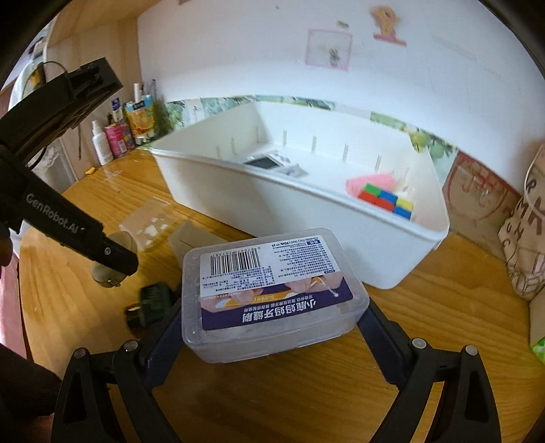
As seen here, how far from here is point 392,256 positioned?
0.135 meters

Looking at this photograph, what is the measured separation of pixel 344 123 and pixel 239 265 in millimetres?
300

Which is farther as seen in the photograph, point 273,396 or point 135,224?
point 135,224

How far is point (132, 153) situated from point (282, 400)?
58.7 cm

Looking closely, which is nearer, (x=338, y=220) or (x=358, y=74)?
(x=338, y=220)

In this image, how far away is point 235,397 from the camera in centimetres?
11.5

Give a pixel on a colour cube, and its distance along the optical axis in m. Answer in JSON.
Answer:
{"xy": [387, 201], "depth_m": 0.171}

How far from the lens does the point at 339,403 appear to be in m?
0.110

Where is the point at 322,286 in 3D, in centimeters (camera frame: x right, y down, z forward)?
(2.1, 2.1, 9.2)

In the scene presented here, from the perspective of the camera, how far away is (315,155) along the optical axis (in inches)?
13.50

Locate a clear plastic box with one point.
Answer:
[273,293]

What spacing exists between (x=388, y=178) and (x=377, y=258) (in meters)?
0.175

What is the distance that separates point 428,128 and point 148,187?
0.449 metres

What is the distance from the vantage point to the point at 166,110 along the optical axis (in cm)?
43.8

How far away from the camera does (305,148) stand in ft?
1.148

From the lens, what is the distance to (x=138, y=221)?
0.765 feet

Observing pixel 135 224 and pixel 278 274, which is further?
pixel 135 224

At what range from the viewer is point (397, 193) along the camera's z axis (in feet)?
0.903

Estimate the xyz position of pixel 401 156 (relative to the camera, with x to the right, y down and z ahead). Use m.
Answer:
(0.197, -0.132, 0.268)

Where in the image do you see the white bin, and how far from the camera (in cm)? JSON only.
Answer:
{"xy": [307, 218], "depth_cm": 15.5}
